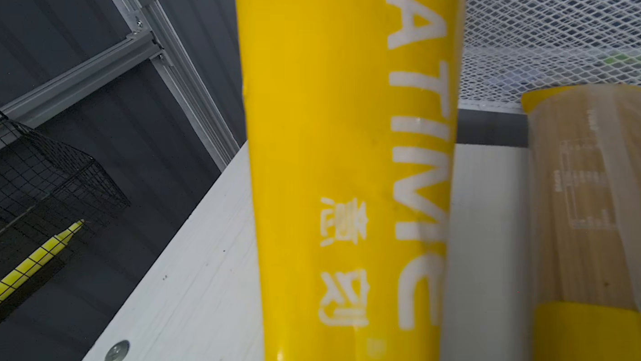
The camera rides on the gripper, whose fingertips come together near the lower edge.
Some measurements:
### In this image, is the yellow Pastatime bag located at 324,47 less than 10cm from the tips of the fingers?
Yes.

